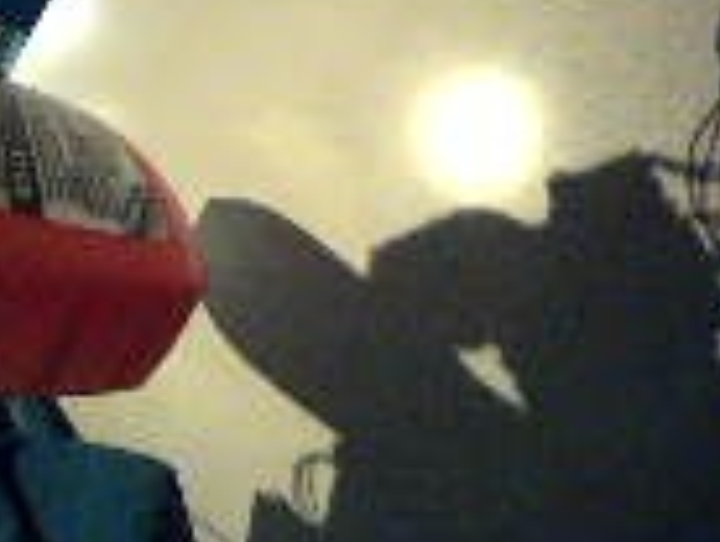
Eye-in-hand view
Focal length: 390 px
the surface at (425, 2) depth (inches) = 4.7
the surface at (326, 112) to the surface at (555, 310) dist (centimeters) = 10.2
